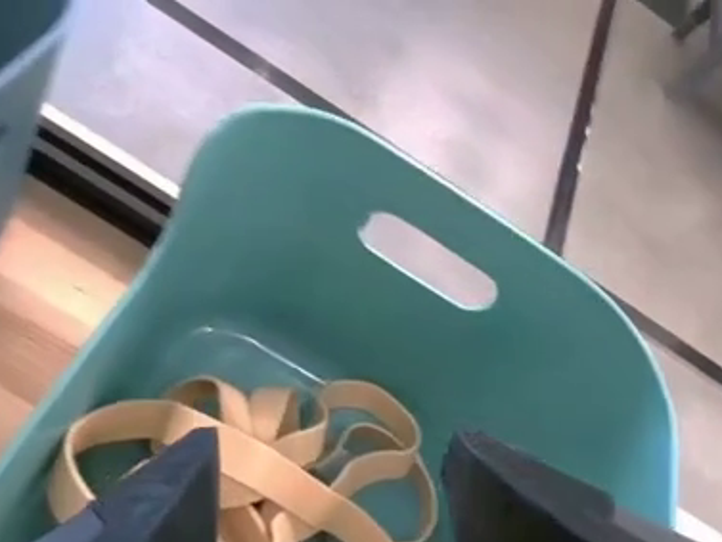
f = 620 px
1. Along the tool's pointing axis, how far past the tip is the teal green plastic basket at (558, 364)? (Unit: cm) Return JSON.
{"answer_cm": 12.9}
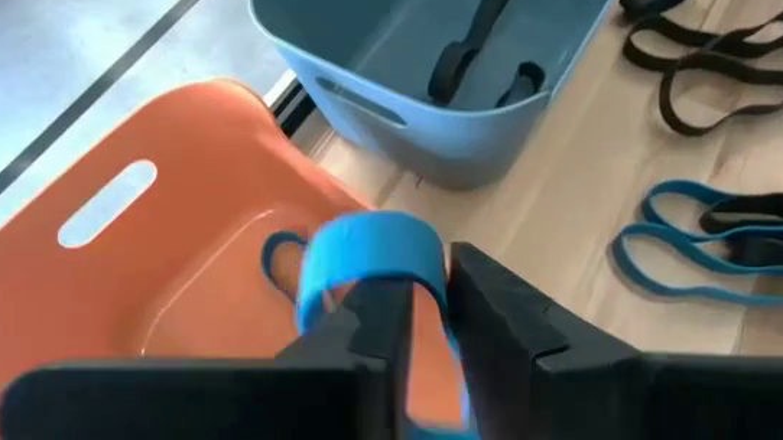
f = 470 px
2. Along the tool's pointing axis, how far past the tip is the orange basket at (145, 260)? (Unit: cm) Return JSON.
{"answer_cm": 15.7}
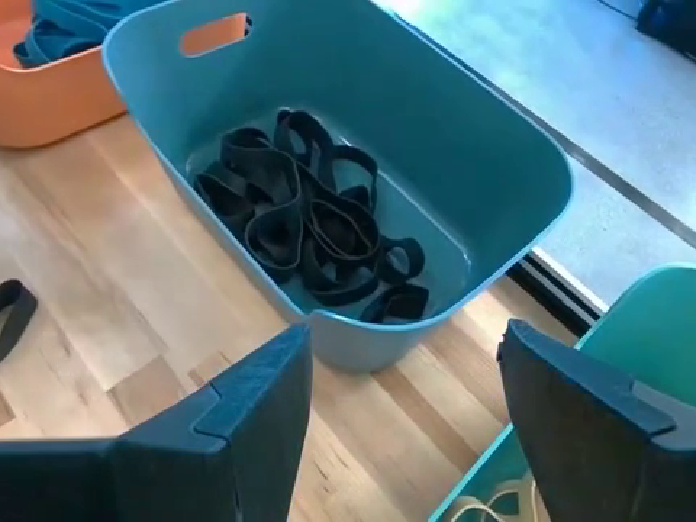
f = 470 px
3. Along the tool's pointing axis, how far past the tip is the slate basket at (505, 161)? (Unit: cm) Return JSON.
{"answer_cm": 23.1}
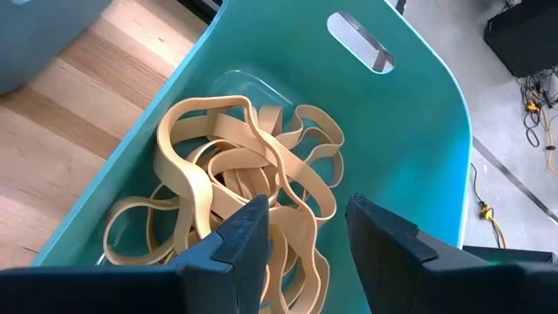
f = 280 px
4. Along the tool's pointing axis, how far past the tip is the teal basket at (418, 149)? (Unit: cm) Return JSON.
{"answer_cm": 11.6}
